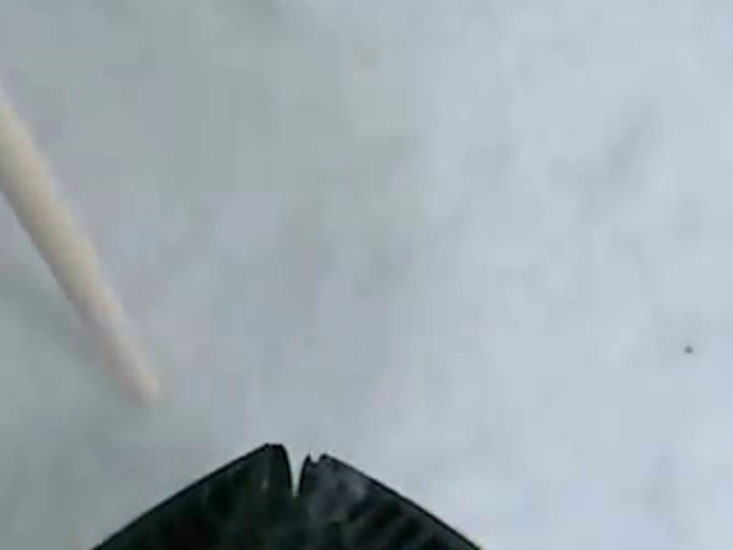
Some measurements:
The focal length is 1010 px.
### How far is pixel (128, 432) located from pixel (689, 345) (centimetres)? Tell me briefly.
Roughly 9 cm.

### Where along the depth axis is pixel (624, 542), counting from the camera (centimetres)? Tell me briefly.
Somewhere near 16 cm.

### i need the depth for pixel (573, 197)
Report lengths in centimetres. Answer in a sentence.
I'd say 16 cm.

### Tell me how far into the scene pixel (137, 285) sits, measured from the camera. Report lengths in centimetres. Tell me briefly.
Maybe 16 cm.

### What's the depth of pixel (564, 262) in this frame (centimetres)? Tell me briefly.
Roughly 16 cm from the viewpoint.

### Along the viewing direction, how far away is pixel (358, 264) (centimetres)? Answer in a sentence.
The camera is 16 cm from pixel (358, 264).

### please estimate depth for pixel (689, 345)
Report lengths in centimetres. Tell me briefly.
17 cm from the camera.

